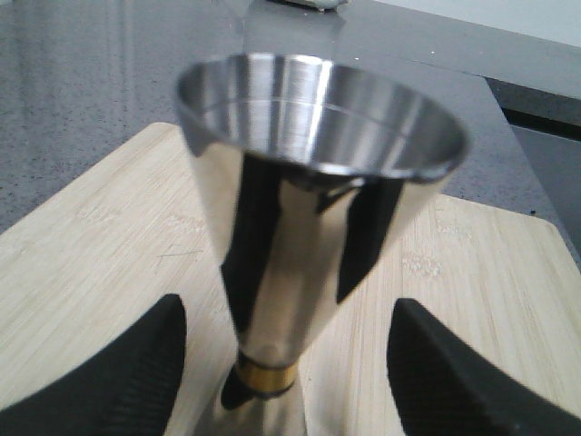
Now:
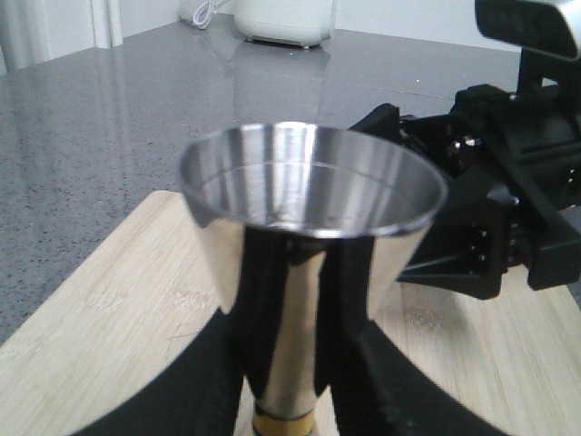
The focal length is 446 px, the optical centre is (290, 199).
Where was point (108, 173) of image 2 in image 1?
[109, 104]
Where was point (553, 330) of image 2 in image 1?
[551, 286]
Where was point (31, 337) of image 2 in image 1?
[17, 240]
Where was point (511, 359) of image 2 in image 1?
[506, 308]
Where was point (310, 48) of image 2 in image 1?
[325, 11]
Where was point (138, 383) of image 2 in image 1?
[125, 292]
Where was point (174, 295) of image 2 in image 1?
[168, 218]
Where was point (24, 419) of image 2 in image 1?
[3, 313]
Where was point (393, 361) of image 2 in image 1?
on the gripper
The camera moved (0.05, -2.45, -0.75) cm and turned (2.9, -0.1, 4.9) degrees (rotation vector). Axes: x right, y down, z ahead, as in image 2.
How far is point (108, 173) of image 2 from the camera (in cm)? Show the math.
In image 1: (109, 104)
Lens distortion: small
Without the rotation = (109, 104) rotated by (-2.9, 0.1, -4.9) degrees = (105, 143)
Disparity in y = 143 − 173 = -30 px
Pixels from centre = 143 − 199 = -56 px
Depth = (focal length × move down − pixels from centre × move ahead) / disparity = (446 × (-2.45) − (-56) × (-0.75)) / (-30) = (-1092.7 − 42) / (-30) = -1134.7 / (-30) = 37.8 cm
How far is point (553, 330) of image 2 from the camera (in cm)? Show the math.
In image 1: (551, 286)
Lens distortion: small
Without the rotation = (551, 286) rotated by (-2.9, 0.1, -4.9) degrees = (562, 287)
Disparity in y = 287 − 330 = -43 px
Pixels from centre = 287 − 199 = 88 px
Depth = (focal length × move down − pixels from centre × move ahead) / disparity = (446 × (-2.45) − 88 × (-0.75)) / (-43) = (-1092.7 − (-66)) / (-43) = -1026.7 / (-43) = 23.9 cm
